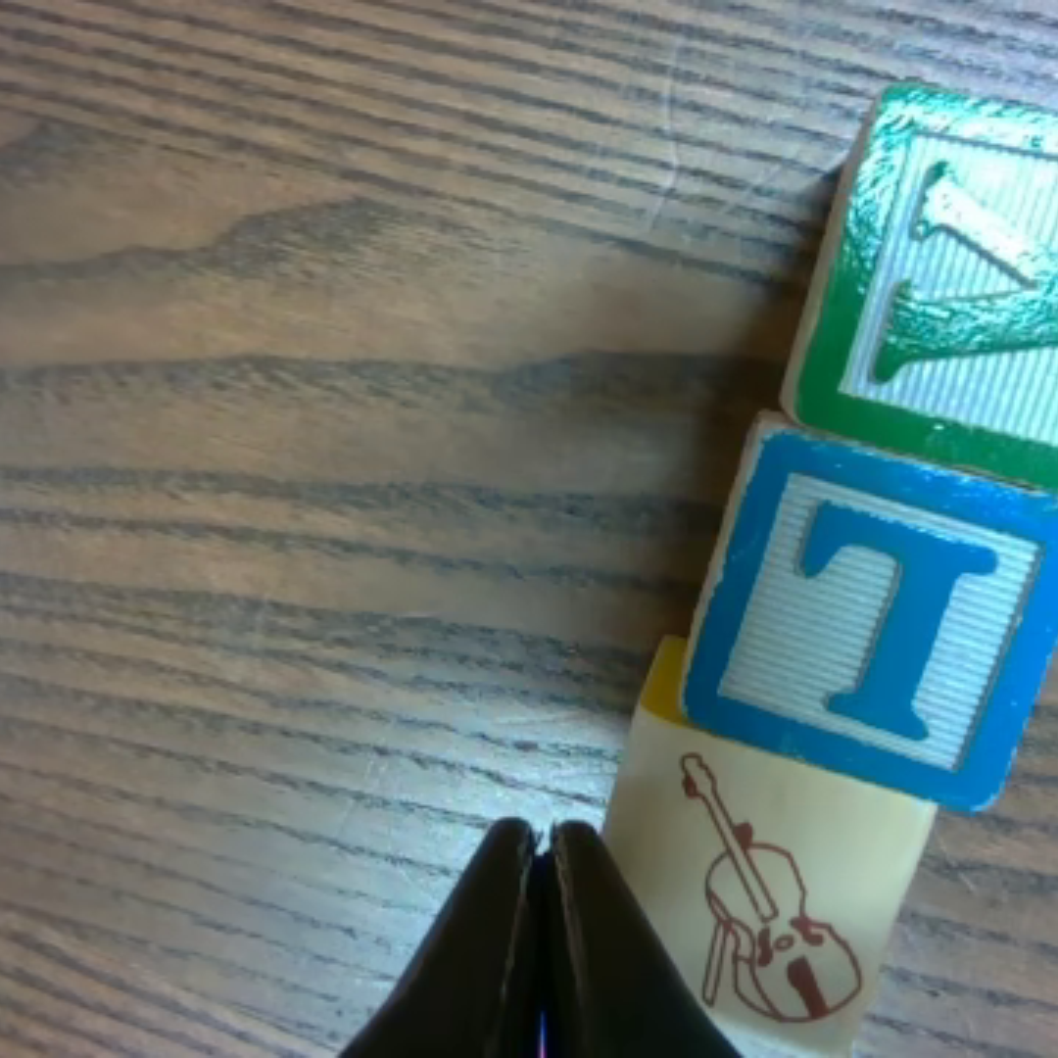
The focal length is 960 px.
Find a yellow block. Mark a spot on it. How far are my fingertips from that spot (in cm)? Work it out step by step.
Where the fingertips would meet: at (536, 875), depth ≈ 9.5 cm
Yellow block: at (765, 850), depth ≈ 9.2 cm
Forward = object depth - fingertip depth = 9.2 - 9.5 = -0.3 cm
Right of the fingertips ≈ 2.2 cm
Down from the fingertips ≈ -0.3 cm
Straight-line distance = √(forward² + right² + down²) = √((-0.3)² + 2.2² + (-0.3)²) = 2.2 cm
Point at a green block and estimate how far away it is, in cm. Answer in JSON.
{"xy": [1021, 254], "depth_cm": 7.8}
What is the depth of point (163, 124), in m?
0.125
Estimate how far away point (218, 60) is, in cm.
12.2
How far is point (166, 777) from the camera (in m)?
0.140
